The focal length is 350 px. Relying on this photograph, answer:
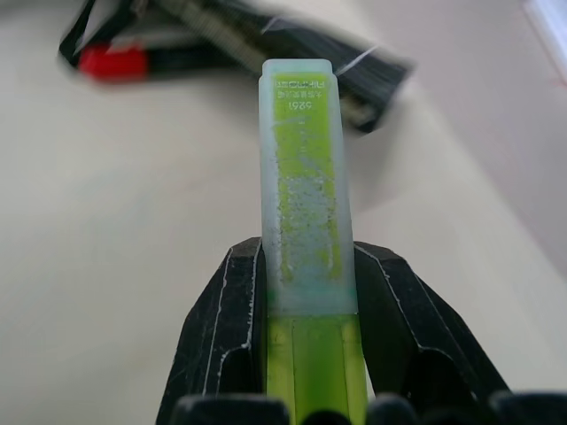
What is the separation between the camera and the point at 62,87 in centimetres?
18.5

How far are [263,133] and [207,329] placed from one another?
0.059 metres

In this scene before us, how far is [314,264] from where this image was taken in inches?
3.35

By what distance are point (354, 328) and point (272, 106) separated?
0.065 metres

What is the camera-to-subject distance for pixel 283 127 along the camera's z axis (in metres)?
0.099

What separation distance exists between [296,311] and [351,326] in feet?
0.043

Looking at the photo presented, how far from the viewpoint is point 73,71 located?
19.0cm

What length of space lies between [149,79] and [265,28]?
7.4cm

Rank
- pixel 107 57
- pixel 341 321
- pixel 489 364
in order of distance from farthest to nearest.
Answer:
pixel 107 57 → pixel 341 321 → pixel 489 364

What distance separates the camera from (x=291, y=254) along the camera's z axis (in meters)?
0.086

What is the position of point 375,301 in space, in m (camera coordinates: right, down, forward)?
(0.020, 0.018, 0.073)

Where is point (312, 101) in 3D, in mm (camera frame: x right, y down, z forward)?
(9, -33, 103)

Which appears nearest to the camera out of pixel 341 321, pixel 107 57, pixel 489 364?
pixel 489 364

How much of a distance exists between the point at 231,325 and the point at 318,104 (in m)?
0.070

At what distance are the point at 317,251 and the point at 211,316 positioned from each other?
0.033m

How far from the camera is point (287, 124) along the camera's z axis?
3.93 inches

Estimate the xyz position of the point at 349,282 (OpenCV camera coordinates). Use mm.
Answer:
(17, 17, 84)

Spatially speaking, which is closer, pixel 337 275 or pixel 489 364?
pixel 489 364

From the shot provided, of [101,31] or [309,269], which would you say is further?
[101,31]

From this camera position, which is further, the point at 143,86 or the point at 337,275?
the point at 143,86

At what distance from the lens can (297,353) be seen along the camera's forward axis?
78mm

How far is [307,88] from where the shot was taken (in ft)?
0.343

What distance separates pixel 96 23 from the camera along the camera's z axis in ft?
0.616
